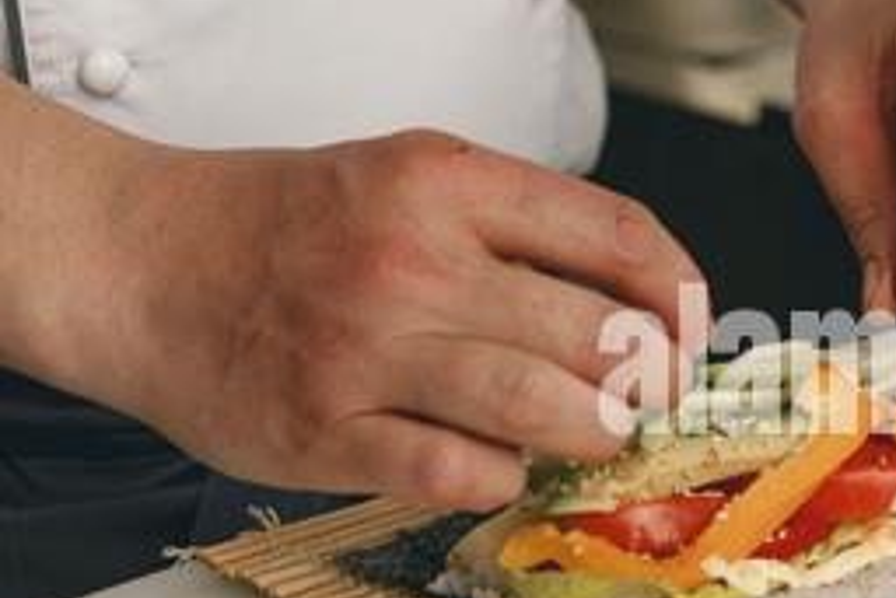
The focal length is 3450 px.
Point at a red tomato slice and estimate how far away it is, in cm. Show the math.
Location: (652, 522)
Edge pixels: (568, 526), (729, 498)
Apparent span = √((729 - 568)² + (526 - 498)²) = 163 px
True span ≈ 4.5 cm
Depth = focal length × true span / apparent span = 3450 × 4.5 / 163 = 95.2 cm
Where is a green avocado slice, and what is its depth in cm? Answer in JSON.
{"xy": [607, 596], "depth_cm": 94.9}
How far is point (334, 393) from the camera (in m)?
0.872
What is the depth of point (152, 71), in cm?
109.0
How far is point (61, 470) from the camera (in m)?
1.113
